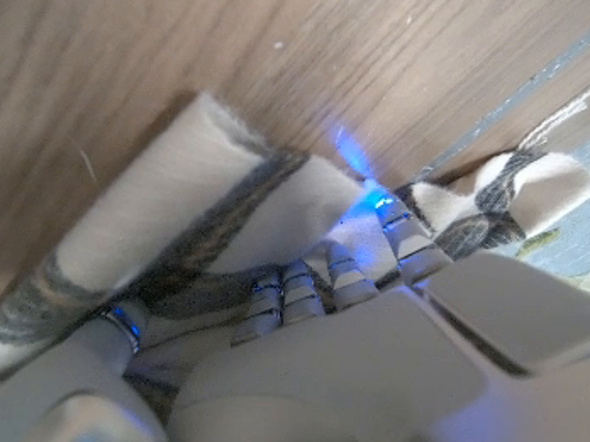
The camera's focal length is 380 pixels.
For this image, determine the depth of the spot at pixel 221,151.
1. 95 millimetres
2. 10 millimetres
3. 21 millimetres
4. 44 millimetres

1

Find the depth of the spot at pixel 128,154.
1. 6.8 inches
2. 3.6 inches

2

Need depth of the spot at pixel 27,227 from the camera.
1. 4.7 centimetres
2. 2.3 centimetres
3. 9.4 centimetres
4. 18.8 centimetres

3

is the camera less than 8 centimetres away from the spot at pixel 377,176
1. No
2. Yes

1

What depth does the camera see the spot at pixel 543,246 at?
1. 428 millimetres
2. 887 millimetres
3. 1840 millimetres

1

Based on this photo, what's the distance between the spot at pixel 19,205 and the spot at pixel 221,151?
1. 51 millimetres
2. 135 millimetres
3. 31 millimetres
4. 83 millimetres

1

